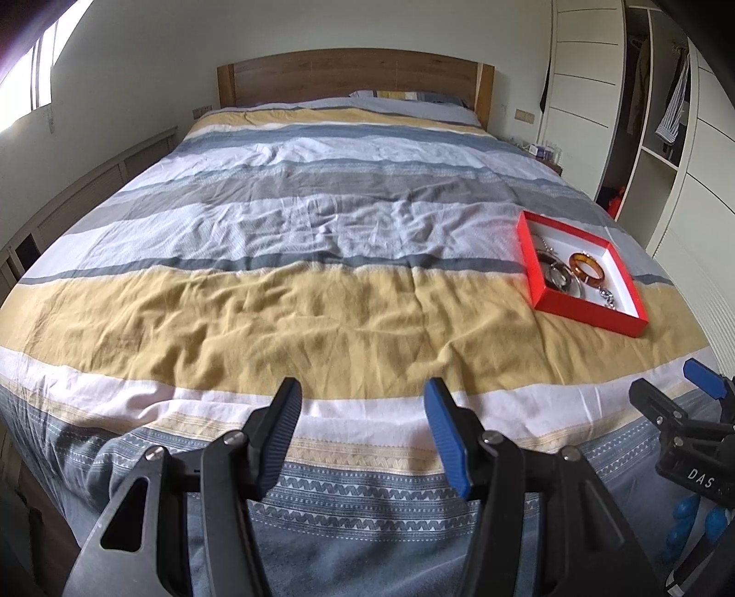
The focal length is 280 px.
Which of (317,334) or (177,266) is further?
(177,266)

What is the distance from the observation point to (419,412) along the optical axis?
0.688ft

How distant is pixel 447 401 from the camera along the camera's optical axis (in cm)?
9.7

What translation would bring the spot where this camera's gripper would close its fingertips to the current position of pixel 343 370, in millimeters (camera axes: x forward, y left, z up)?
(102, 17, -16)

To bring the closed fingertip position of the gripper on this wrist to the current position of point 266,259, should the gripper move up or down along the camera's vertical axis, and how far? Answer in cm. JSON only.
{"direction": "up", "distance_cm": 10.0}

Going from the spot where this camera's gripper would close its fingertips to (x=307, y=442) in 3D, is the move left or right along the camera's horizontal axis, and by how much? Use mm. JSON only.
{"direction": "left", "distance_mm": 40}

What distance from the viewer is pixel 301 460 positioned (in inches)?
6.81

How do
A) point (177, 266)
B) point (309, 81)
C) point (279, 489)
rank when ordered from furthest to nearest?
point (309, 81) > point (177, 266) > point (279, 489)

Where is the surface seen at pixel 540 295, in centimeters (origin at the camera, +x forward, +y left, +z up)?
(29.1, -21.1, 1.7)

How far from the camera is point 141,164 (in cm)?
124.4

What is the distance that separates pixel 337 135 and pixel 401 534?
1.107 meters

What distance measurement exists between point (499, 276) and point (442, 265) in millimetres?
78

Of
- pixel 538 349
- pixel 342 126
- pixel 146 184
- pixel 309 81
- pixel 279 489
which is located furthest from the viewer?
pixel 309 81

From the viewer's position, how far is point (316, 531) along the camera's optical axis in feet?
0.461

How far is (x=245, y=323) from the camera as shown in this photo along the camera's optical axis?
26.3 centimetres

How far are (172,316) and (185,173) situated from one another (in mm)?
675

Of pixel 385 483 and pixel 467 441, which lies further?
pixel 385 483

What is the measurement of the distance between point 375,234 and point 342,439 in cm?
29.3

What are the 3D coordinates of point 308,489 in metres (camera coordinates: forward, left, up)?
(0.156, 0.036, -0.118)

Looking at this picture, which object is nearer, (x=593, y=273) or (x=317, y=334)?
(x=317, y=334)

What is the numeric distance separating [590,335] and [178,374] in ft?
1.546

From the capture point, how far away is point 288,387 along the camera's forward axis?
10.7 cm

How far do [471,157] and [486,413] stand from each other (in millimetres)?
802

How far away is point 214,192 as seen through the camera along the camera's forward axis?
0.514 metres

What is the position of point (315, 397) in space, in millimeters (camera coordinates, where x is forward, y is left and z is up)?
(219, 39, -71)

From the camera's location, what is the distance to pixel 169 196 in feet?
1.719

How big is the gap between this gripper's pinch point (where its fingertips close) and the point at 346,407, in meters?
0.093
